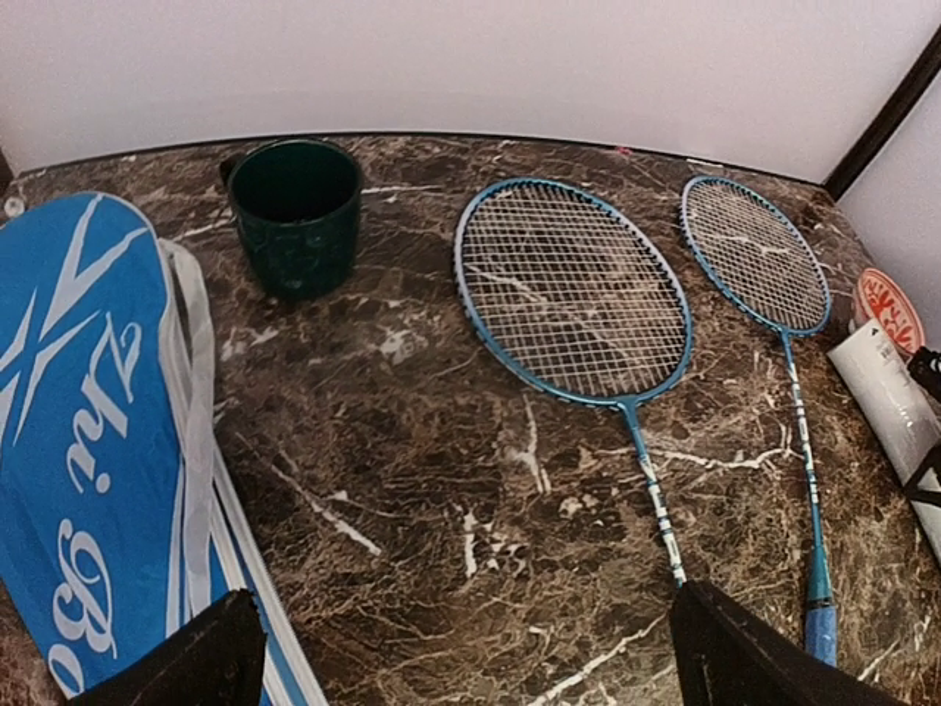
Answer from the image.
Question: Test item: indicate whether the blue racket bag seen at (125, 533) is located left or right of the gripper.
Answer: Pretty sure it's left.

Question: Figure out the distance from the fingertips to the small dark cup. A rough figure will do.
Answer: Something like 325 millimeters.

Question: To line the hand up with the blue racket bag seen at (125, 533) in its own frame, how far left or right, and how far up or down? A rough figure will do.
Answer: Shift 190 millimeters left and 97 millimeters down.

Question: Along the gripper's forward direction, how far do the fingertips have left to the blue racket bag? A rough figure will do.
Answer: Approximately 105 millimeters.

